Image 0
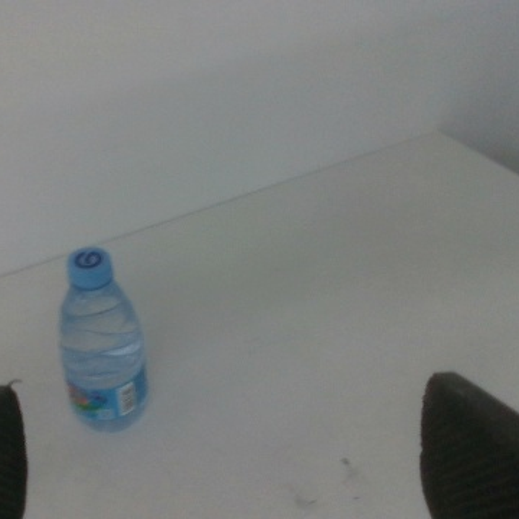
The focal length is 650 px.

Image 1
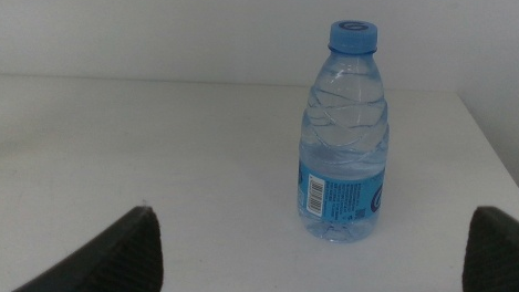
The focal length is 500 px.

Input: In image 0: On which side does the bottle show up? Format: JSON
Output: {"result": "left"}
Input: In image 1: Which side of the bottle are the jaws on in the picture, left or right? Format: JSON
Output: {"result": "left"}
